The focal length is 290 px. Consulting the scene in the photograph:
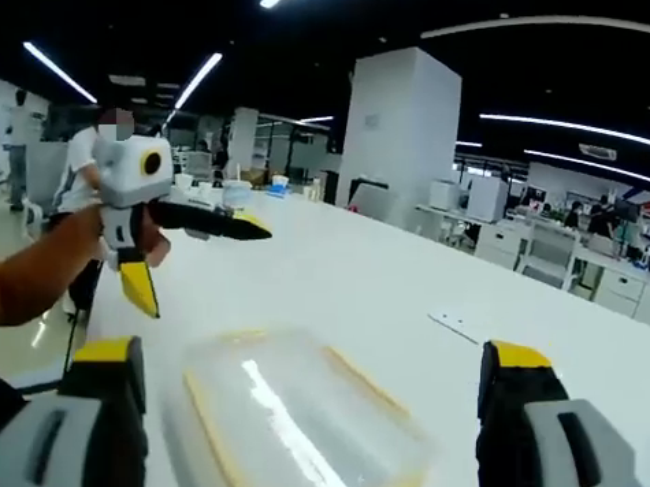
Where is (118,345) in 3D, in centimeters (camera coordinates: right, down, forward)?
(-7.7, 4.1, 8.4)

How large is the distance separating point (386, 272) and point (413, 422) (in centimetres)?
48.8

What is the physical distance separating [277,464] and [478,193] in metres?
2.63

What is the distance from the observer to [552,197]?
4375mm

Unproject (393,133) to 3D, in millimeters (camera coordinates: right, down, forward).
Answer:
(765, -1195, 2949)

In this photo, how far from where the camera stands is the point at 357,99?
334.3cm

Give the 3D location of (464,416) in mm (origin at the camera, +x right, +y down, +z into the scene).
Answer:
(167, 209, 270)

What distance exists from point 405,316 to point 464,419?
0.26 m

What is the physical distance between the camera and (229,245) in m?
0.74

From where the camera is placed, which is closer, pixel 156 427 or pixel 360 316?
pixel 156 427

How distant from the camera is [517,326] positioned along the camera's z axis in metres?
0.49

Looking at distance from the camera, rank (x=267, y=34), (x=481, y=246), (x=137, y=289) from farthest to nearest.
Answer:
1. (x=267, y=34)
2. (x=481, y=246)
3. (x=137, y=289)

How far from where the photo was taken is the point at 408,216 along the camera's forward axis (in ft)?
9.72

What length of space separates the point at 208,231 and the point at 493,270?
0.93m

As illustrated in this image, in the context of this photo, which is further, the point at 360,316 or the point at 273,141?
the point at 273,141

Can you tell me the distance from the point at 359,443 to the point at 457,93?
4.02 m

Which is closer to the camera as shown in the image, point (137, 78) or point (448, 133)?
point (448, 133)

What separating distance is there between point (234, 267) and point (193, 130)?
5856 mm

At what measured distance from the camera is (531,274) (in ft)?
5.93

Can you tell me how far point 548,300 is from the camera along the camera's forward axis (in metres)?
0.64

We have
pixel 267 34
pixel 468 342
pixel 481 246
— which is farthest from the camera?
pixel 267 34

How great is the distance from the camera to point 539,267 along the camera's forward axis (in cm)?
174.4

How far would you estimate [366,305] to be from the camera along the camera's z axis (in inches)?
21.23
